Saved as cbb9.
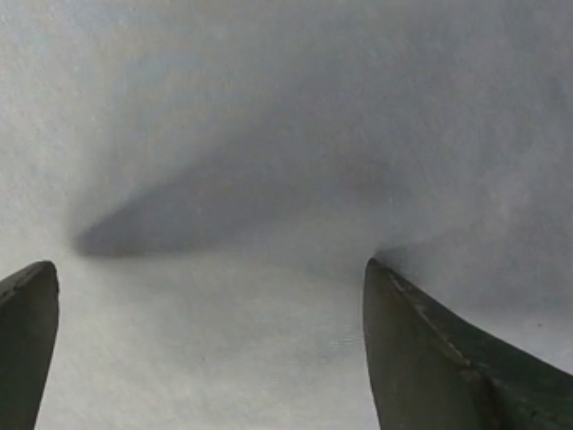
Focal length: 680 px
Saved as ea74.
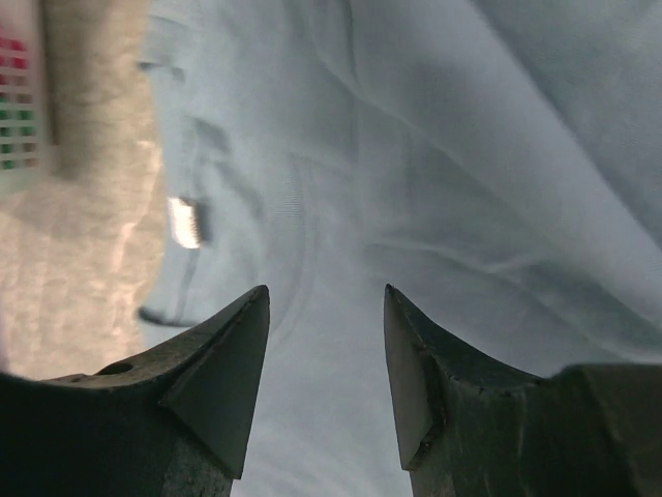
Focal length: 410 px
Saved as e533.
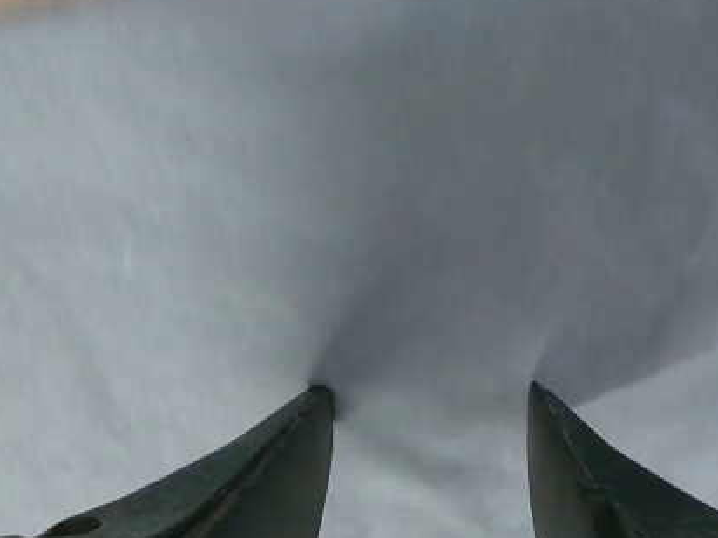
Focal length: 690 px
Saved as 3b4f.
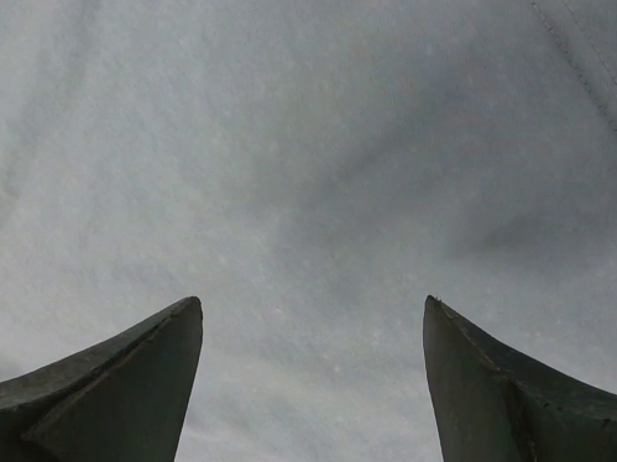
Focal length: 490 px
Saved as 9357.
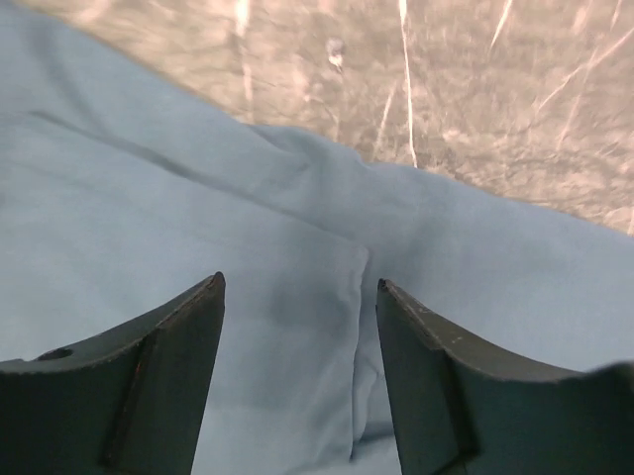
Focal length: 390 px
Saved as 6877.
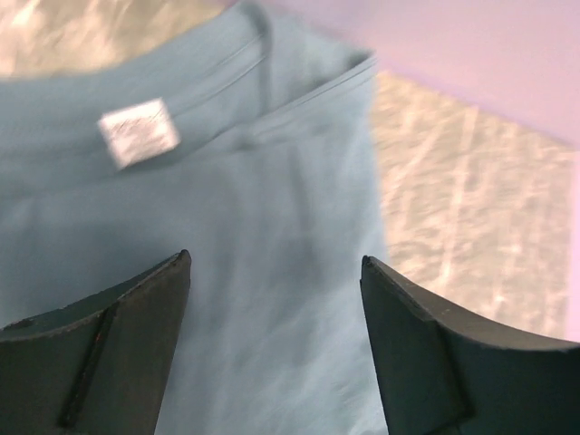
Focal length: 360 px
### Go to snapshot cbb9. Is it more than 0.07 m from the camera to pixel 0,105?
Yep

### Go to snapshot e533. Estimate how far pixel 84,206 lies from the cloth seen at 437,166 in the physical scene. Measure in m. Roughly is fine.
0.07 m

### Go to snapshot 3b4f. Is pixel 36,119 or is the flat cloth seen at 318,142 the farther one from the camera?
Pixel 36,119

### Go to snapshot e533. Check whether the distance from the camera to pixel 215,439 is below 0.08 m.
Nope

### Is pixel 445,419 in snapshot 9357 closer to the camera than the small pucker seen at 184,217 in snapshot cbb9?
Yep

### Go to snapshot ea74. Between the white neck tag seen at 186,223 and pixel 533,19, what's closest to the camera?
Pixel 533,19

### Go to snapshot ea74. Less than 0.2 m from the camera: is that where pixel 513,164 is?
Yep

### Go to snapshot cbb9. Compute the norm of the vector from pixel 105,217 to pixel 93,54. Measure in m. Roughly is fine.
0.04 m

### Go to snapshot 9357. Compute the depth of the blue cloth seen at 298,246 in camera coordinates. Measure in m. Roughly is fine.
0.23 m

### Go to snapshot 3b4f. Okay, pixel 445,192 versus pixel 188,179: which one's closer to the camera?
Pixel 445,192

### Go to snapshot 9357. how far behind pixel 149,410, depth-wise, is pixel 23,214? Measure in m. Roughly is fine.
0.11 m

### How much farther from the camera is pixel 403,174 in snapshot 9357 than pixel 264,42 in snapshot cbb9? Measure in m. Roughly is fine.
0.11 m

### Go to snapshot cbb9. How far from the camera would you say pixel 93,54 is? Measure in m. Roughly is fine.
0.14 m

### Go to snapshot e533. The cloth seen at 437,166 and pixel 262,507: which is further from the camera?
The cloth seen at 437,166

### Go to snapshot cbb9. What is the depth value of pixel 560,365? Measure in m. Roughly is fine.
0.16 m

